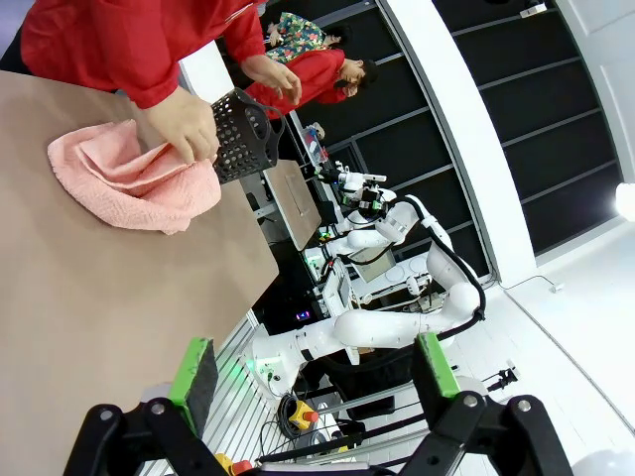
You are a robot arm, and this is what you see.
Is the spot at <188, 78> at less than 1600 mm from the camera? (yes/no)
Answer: Yes.
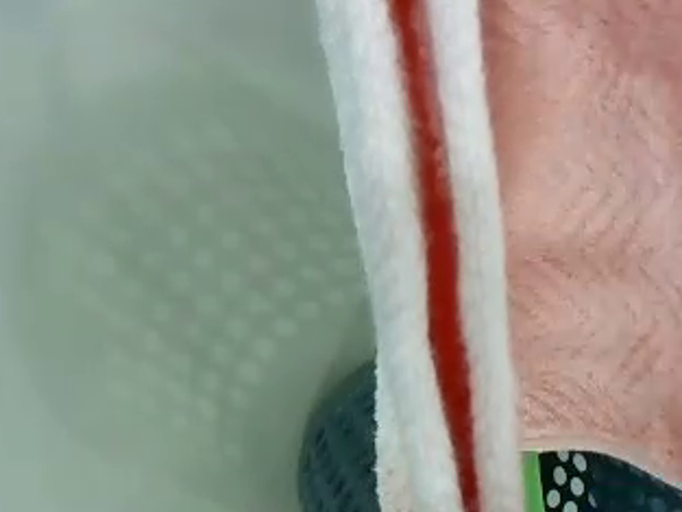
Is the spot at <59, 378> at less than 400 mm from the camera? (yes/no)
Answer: No.
